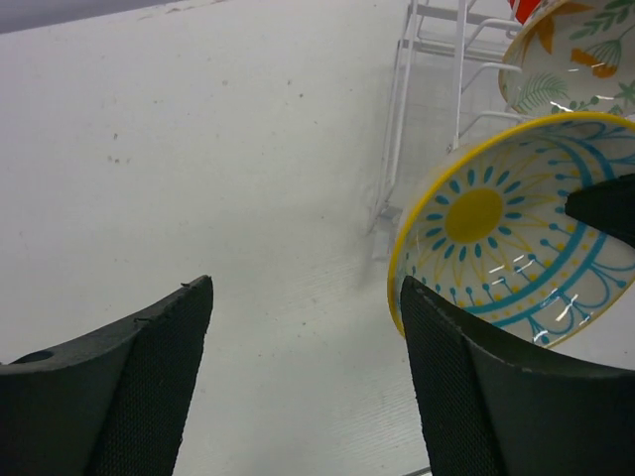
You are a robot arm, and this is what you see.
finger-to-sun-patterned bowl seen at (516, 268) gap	12 cm
